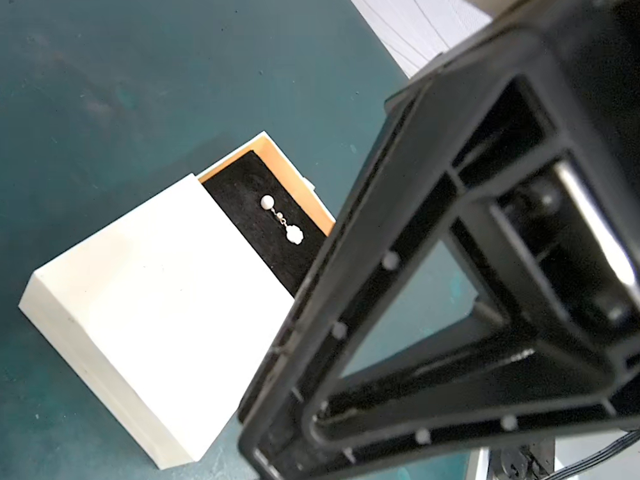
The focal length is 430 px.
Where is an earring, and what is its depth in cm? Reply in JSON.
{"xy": [267, 200], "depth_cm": 26.0}
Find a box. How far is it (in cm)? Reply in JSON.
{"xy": [160, 306], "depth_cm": 17.7}
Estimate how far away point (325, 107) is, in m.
0.384
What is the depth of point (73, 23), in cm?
25.2
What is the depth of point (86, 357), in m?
0.167
